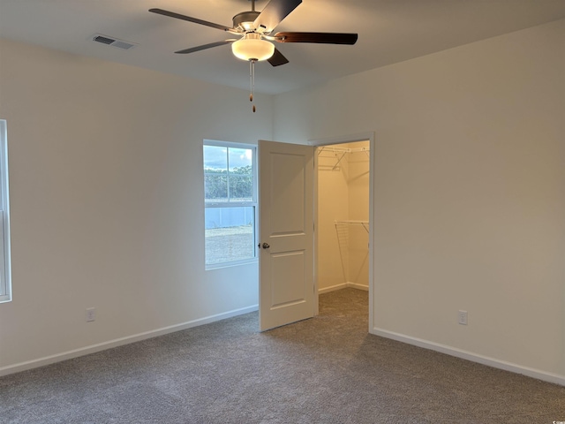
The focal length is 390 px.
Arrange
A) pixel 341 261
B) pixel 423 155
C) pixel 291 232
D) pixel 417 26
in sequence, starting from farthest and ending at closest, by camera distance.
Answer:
pixel 341 261
pixel 291 232
pixel 423 155
pixel 417 26

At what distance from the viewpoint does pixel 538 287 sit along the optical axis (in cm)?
301

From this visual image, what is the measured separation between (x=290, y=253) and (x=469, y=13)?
2750mm

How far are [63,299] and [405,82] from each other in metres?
3.67

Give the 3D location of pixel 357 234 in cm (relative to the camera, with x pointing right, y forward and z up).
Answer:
(113, 597, -34)

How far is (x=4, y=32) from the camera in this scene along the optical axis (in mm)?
2979

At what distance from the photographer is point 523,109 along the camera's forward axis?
3.04m

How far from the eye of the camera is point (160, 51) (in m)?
3.42

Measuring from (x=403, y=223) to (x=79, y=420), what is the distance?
3030 millimetres

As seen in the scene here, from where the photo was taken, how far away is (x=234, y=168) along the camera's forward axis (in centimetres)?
475

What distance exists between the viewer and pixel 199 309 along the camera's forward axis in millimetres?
4359

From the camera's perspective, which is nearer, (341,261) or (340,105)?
(340,105)

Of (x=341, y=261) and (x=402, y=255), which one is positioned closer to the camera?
(x=402, y=255)

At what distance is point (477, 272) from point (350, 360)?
1.31 metres

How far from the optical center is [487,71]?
3209 mm

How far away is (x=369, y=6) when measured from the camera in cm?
256

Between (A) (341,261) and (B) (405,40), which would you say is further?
(A) (341,261)

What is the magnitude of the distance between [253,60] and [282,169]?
6.29 ft

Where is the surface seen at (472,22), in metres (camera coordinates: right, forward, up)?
(1.38, 2.85, 1.37)

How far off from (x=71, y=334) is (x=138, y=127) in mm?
1996

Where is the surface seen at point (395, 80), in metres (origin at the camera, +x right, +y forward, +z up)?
(1.08, 3.79, 1.26)

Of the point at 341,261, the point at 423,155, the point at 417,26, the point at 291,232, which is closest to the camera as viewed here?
the point at 417,26

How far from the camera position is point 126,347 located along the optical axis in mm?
3719
